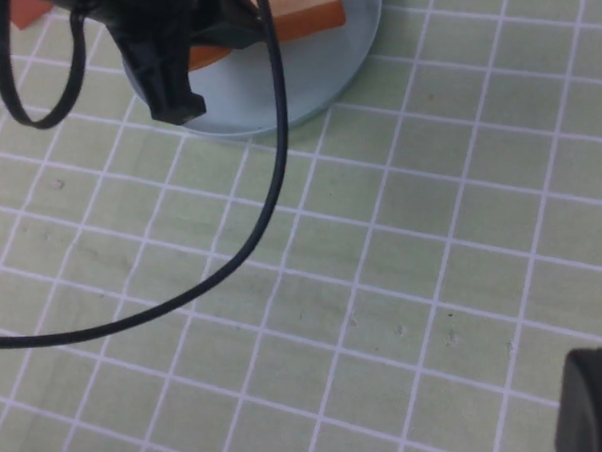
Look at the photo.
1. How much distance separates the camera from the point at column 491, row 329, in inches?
15.7 in.
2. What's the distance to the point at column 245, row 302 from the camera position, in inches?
17.4 in.
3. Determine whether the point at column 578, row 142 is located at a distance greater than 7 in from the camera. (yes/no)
Yes.
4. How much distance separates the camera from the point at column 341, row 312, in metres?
0.424 m.
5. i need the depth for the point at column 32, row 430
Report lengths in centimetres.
44.7 cm.
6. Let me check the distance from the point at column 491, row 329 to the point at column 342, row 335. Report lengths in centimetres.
8.4 cm.
